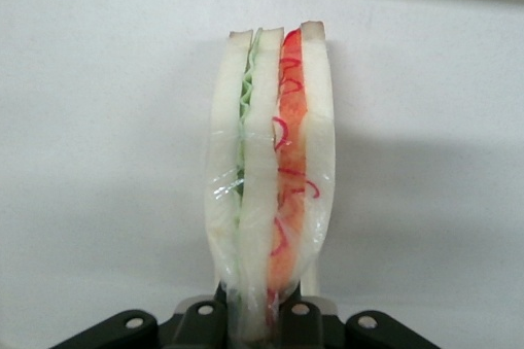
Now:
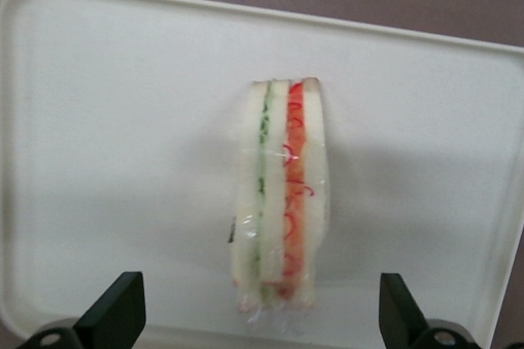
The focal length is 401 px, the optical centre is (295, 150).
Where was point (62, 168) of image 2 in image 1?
[24, 175]
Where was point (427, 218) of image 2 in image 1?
[476, 222]
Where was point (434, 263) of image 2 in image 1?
[486, 276]
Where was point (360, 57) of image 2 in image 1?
[387, 21]
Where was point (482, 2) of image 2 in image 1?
out of view
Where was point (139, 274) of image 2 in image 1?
on the gripper
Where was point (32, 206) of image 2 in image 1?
out of view
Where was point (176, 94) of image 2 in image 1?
[157, 78]
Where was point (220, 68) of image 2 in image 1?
[210, 43]
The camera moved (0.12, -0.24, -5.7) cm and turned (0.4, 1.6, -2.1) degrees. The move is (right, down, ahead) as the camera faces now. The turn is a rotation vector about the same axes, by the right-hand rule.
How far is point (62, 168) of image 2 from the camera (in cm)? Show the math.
In image 1: (24, 175)
Lens distortion: small
Corrected for the turn = (24, 175) rotated by (-0.4, -1.6, 2.1) degrees = (6, 168)
Parallax in x = 6 - 62 = -56 px
Pixels from centre = 6 - 295 = -289 px
Depth = (focal length * move right - pixels from centre * move ahead) / parallax = (401 * 0.12 - (-289) * (-5.7)) / (-56) = (48.12 - 1647.3) / (-56) = -1599.18 / (-56) = 28.6 cm
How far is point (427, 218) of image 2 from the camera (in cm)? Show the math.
In image 1: (476, 222)
Lens distortion: small
Corrected for the turn = (476, 222) rotated by (-0.4, -1.6, 2.1) degrees = (460, 230)
Parallax in x = 460 - 427 = 33 px
Pixels from centre = 460 - 295 = 165 px
Depth = (focal length * move right - pixels from centre * move ahead) / parallax = (401 * 0.12 - 165 * (-5.7)) / 33 = (48.12 - (-940.5)) / 33 = 988.62 / 33 = 30.0 cm
